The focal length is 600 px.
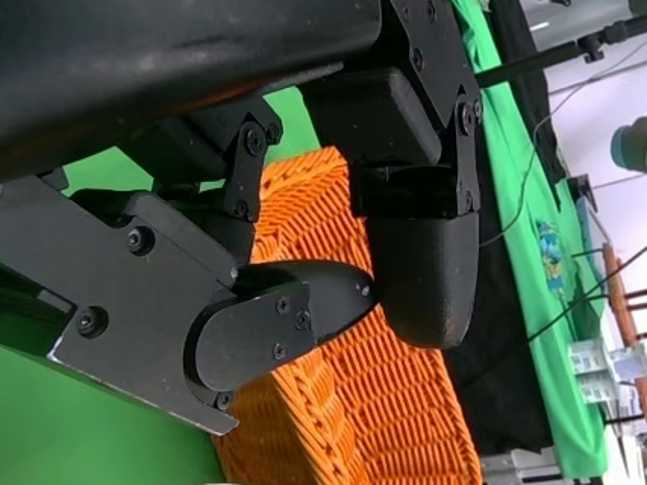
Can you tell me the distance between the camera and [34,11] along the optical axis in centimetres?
6.1

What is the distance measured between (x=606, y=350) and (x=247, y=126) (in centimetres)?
98.2

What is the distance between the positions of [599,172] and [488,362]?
1.13 m

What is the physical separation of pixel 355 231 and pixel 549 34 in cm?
131.0

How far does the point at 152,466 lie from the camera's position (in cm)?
33.1

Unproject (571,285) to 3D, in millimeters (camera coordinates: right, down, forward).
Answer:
(500, 88, 1154)

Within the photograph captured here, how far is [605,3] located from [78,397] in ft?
5.03

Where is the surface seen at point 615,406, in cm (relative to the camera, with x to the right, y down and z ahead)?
(56.3, 31.9, 110.1)

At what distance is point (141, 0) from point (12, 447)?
0.845 ft

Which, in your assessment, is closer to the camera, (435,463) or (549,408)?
(435,463)

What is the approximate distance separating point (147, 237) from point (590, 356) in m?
1.02

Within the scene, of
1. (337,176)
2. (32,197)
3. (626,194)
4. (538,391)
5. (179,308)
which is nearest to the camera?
(32,197)

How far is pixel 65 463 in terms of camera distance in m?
0.29

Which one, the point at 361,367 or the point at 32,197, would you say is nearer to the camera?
the point at 32,197

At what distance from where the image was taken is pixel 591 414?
3.425ft

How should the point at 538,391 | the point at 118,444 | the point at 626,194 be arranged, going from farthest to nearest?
1. the point at 626,194
2. the point at 538,391
3. the point at 118,444

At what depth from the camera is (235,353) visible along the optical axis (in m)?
0.12

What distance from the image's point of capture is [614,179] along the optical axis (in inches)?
71.93

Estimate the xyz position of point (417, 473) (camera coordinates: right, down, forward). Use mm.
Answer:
(74, 182, 470)

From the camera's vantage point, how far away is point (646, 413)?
1.06m

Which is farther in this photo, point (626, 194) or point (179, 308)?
point (626, 194)

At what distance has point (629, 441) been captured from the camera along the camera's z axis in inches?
61.35

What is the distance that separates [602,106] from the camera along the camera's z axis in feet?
5.75
